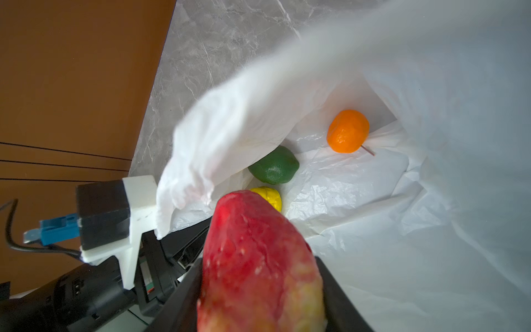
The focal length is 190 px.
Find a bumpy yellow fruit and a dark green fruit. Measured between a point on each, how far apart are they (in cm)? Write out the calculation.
Bumpy yellow fruit: at (268, 191), depth ≈ 33.2 cm
Dark green fruit: at (273, 170), depth ≈ 31.3 cm
Offset in the image plane ≈ 3.8 cm
Depth offset = 33.2 - 31.3 = 1.9 cm
Total distance = √(offset in the image plane² + depth offset²) = √(3.8² + 1.9²) = 4.2 cm
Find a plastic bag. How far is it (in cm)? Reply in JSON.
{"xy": [412, 219], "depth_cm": 25.5}
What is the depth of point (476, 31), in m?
0.251
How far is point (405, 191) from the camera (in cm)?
26.2
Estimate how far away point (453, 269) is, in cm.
23.2
